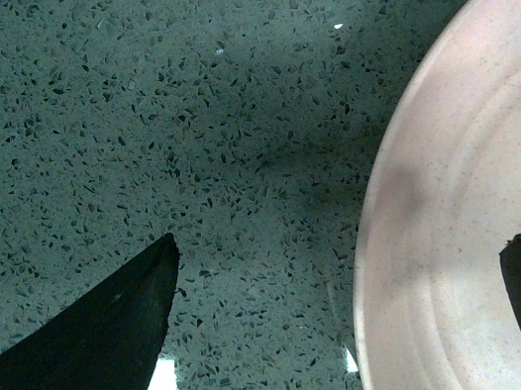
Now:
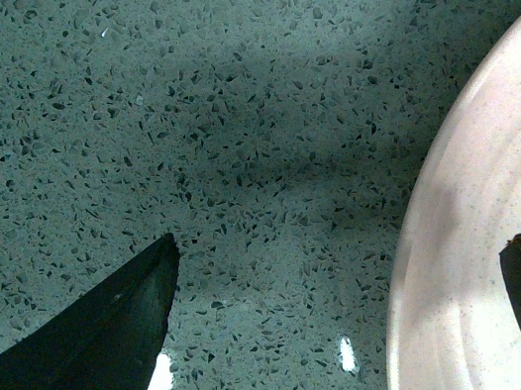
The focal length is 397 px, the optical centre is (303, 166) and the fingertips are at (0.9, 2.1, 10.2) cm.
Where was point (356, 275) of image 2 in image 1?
[333, 245]
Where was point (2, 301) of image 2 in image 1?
[8, 270]
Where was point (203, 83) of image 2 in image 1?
[190, 69]
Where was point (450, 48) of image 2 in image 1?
[417, 34]
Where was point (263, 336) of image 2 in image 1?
[248, 302]
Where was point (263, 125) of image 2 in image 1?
[245, 106]
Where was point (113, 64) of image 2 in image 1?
[107, 53]
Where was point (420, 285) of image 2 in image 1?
[389, 250]
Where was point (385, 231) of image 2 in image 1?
[360, 203]
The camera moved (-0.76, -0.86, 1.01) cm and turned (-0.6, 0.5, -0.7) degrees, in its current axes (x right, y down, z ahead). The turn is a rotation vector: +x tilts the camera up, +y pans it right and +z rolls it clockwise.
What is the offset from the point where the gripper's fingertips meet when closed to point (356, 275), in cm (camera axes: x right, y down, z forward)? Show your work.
Same point in image 1: (333, 245)
Lens distortion: small
With the camera's turn undone = (333, 245) rotated by (0.6, -0.5, 0.7) degrees = (329, 241)
Parallax in y = 241 − 275 = -34 px
Pixels from centre = 241 − 166 = 75 px
Depth = (focal length × move down − pixels from centre × move ahead) ÷ parallax = (397 × (-0.86) − 75 × 1.01) ÷ (-34) = (-341.42 − 75.75) ÷ (-34) = -417.17 ÷ (-34) = 12.3 cm
Right of the camera = (x − centre x) × depth ÷ focal length = (356 − 303) × 12.3 ÷ 397 = 1.6 cm
Down from the camera = (y − centre y) × depth ÷ focal length = (275 − 166) × 12.3 ÷ 397 = 3.4 cm
From the fingertips = (right, down, depth) − fingertips = (1.6, 3.4, 12.3) − (0.9, 2.1, 10.2) = (0.7, 1.3, 2.1) cm
Between the fingers? no
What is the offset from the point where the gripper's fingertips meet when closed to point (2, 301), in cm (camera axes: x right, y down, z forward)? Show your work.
Same point in image 1: (8, 270)
Lens distortion: small
With the camera's turn undone = (8, 270) rotated by (0.6, -0.5, 0.7) degrees = (2, 263)
Parallax in y = 263 − 301 = -38 px
Pixels from centre = 263 − 166 = 97 px
Depth = (focal length × move down − pixels from centre × move ahead) ÷ parallax = (397 × (-0.86) − 97 × 1.01) ÷ (-38) = (-341.42 − 97.97) ÷ (-38) = -439.39 ÷ (-38) = 11.6 cm
Right of the camera = (x − centre x) × depth ÷ focal length = (2 − 303) × 11.6 ÷ 397 = -8.8 cm
Down from the camera = (y − centre y) × depth ÷ focal length = (301 − 166) × 11.6 ÷ 397 = 3.9 cm
From the fingertips = (right, down, depth) − fingertips = (-8.8, 3.9, 11.6) − (0.9, 2.1, 10.2) = (-9.7, 1.8, 1.4) cm
Between the fingers? no
